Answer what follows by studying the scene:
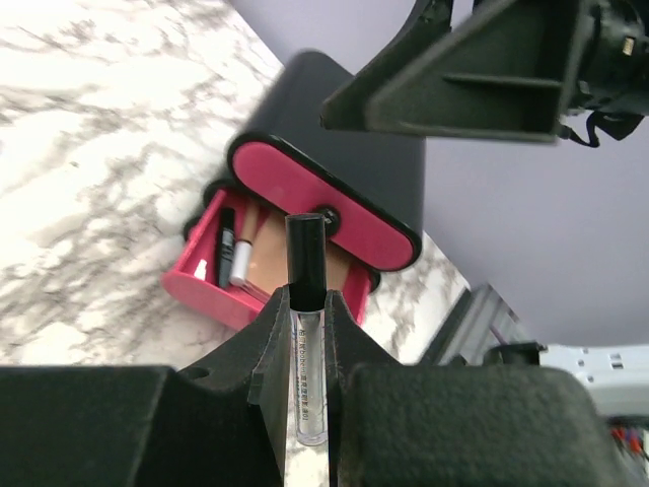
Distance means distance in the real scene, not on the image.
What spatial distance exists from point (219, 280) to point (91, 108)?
29.4cm

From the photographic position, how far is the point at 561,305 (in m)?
0.680

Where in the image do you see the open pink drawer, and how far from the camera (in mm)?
(208, 292), 306 mm

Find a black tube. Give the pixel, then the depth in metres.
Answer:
(225, 244), 0.349 metres

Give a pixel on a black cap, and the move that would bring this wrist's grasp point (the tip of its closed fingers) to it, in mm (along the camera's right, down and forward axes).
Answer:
(305, 249), offset (-1, -19, -10)

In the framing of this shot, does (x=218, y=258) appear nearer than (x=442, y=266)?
Yes

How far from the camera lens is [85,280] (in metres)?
0.353

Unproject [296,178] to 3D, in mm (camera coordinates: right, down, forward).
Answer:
(-26, -58, 328)

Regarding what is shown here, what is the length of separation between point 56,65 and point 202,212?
0.792 feet

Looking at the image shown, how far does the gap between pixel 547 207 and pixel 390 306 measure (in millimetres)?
307

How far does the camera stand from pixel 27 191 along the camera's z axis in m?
0.365

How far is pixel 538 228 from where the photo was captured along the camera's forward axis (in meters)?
0.651

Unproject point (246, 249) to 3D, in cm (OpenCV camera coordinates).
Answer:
(-7.2, 0.1, 35.3)

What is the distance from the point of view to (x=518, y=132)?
0.548 ft

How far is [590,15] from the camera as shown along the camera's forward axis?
0.185 metres

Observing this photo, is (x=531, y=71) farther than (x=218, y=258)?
No

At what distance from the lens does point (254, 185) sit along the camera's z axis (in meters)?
0.342

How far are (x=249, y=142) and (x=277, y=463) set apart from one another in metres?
0.265

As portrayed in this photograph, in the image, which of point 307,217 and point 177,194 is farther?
point 177,194

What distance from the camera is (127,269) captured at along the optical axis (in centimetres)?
38.0

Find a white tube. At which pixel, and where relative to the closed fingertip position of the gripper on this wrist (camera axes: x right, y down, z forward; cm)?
[242,262], offset (-6.7, -0.7, 19.5)
